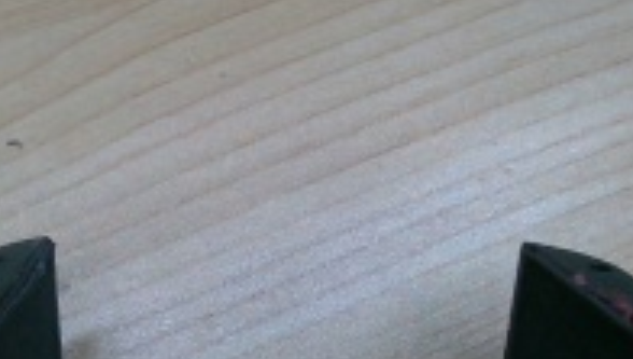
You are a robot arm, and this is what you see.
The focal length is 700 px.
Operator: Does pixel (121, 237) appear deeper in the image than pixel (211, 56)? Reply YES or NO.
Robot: NO
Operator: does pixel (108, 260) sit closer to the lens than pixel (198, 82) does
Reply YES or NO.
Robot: YES
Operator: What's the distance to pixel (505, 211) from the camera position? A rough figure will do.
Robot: 131 mm
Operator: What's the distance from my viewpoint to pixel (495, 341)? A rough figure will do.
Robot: 117 mm
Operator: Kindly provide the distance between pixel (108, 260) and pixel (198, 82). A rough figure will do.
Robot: 42 mm
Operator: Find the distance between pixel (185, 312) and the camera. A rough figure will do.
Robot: 112 mm
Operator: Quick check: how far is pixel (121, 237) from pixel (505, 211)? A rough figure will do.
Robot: 68 mm
